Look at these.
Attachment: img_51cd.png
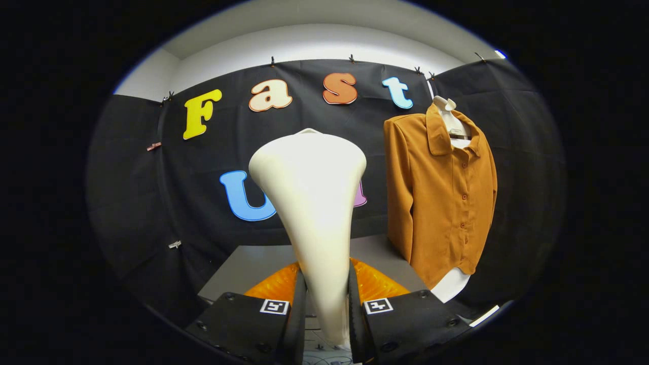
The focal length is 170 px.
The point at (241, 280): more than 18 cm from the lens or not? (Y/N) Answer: Y
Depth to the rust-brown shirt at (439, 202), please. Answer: around 34.4 cm
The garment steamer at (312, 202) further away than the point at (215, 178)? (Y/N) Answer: N
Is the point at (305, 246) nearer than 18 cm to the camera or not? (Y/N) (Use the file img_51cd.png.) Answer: Y
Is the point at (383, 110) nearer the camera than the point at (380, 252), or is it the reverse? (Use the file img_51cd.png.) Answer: the point at (380, 252)
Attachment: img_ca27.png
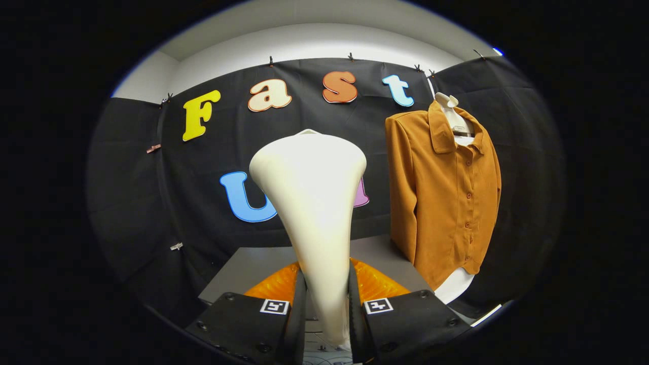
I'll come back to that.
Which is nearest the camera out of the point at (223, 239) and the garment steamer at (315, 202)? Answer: the garment steamer at (315, 202)
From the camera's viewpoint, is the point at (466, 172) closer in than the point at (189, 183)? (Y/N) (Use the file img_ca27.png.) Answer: Y
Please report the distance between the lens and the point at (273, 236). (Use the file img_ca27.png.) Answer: around 83.5 cm
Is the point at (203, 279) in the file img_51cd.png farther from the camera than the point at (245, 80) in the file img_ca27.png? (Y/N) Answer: Y
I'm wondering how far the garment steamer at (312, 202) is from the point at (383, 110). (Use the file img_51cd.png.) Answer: around 101.7 cm
